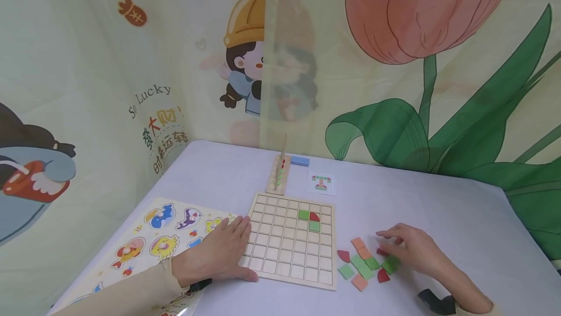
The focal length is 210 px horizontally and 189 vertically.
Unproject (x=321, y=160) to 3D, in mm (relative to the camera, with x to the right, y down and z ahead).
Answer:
(135, 7, 700)

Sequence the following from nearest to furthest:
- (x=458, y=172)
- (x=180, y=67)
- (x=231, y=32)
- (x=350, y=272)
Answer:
(x=350, y=272) → (x=231, y=32) → (x=180, y=67) → (x=458, y=172)

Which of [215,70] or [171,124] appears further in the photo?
[171,124]

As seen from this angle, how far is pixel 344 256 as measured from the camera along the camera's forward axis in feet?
1.51

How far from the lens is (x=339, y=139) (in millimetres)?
665

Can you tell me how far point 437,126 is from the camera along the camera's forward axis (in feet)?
1.94

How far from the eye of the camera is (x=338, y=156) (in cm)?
71.1

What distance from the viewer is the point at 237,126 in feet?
2.23

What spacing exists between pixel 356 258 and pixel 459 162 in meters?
0.50

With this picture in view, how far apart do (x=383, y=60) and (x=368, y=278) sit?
531 millimetres

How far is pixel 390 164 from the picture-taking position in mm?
724

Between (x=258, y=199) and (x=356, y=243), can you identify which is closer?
(x=356, y=243)

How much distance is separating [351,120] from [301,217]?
34.1 cm

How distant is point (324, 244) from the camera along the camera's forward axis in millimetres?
476

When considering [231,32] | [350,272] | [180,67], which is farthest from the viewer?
[180,67]

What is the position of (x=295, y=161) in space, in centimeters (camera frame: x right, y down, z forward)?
(4.7, 1.0, 67.8)

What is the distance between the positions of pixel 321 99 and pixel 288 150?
0.736ft

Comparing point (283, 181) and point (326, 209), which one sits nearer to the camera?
point (326, 209)

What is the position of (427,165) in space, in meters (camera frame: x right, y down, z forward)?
(0.485, 0.025, 0.684)

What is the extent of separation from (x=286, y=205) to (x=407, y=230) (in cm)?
27.7

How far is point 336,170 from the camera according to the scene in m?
0.68

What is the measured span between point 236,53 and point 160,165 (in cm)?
46.8

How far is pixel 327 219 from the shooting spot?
0.53 m
